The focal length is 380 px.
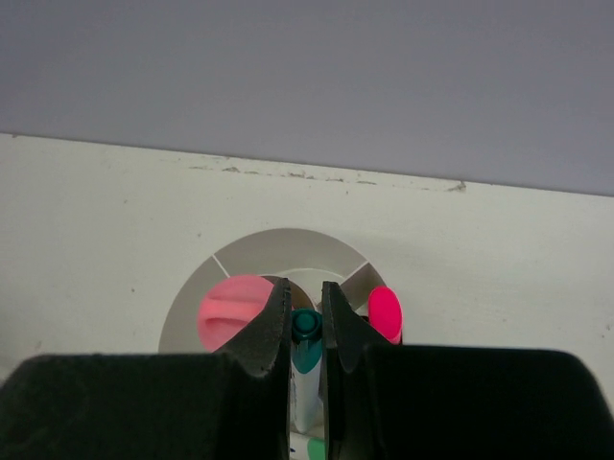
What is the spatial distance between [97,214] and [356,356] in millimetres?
413

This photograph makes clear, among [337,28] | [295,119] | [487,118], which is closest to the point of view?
[337,28]

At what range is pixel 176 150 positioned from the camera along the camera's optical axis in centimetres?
43.0

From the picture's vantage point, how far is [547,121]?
27.0 cm

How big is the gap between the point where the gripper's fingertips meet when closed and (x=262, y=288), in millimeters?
27

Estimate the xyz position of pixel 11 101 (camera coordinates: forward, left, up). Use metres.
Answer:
(0.428, 0.344, 0.151)

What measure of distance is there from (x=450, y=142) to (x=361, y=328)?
260mm

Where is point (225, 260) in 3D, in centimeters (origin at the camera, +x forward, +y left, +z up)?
(25.2, 5.7, -1.8)

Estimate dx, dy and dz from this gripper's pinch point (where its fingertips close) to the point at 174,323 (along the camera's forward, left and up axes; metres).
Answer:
(0.089, 0.085, -0.034)

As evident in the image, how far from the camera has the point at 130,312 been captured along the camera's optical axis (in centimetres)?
34.6

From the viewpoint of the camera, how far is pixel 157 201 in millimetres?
401

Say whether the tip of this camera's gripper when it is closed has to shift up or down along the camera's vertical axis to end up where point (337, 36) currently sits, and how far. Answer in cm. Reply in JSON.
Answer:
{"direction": "up", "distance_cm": 15.6}

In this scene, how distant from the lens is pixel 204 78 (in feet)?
1.05

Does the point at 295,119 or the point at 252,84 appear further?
the point at 295,119

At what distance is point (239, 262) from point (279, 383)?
0.575 feet

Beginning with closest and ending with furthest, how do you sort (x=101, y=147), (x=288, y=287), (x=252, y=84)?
(x=288, y=287)
(x=252, y=84)
(x=101, y=147)

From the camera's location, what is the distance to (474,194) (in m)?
0.34

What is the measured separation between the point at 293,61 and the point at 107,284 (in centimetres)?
26.9

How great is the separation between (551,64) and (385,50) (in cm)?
10.4

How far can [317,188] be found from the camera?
0.37 m

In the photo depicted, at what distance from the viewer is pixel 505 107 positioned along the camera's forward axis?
0.27m

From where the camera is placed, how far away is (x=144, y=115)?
0.39 m

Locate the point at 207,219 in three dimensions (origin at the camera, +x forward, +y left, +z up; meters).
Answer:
(0.379, 0.105, 0.013)

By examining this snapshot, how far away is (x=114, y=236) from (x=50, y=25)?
19.4 centimetres

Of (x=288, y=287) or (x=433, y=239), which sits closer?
(x=288, y=287)

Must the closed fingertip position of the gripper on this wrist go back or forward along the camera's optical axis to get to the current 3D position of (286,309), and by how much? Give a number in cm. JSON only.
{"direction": "back", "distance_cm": 3.5}
